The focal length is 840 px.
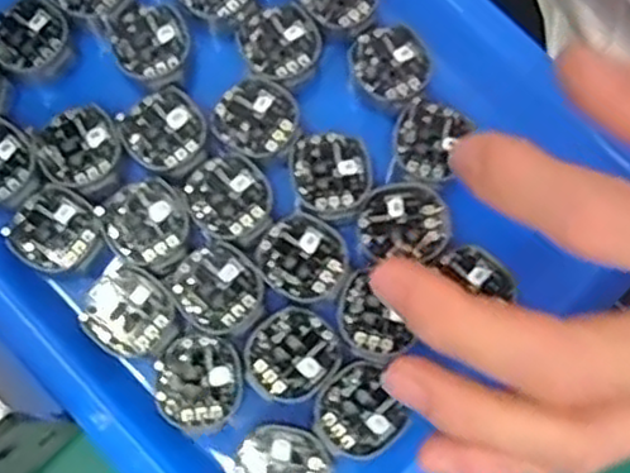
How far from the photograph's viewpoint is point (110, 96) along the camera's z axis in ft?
0.87

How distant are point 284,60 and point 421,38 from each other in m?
0.04

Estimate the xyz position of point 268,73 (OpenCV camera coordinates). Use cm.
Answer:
(-1.5, -5.2, 26.7)

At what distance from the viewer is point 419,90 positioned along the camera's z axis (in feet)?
0.87

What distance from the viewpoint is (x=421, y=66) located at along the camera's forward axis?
26.8cm

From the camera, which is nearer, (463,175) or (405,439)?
(463,175)

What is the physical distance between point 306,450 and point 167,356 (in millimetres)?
49

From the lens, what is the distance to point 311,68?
0.27 m

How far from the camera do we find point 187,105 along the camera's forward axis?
26.3 centimetres

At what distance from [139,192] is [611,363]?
5.69 inches

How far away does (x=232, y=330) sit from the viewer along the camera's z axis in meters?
0.25

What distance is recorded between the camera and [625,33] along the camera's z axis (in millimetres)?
411

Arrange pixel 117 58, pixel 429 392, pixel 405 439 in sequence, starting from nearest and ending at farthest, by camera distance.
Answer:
pixel 429 392, pixel 405 439, pixel 117 58

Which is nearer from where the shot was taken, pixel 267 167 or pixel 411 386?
pixel 411 386

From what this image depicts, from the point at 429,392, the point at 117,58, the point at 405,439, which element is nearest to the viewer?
the point at 429,392

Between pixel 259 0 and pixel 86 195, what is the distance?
83mm

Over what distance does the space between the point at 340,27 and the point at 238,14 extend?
0.109 feet

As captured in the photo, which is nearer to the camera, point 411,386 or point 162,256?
point 411,386

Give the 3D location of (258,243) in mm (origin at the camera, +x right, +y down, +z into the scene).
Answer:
(-17, 2, 257)

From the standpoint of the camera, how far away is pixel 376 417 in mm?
247

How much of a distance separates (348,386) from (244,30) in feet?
0.38

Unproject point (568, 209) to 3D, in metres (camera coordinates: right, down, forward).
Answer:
(0.058, -0.006, 0.193)

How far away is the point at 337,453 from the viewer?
0.798 feet
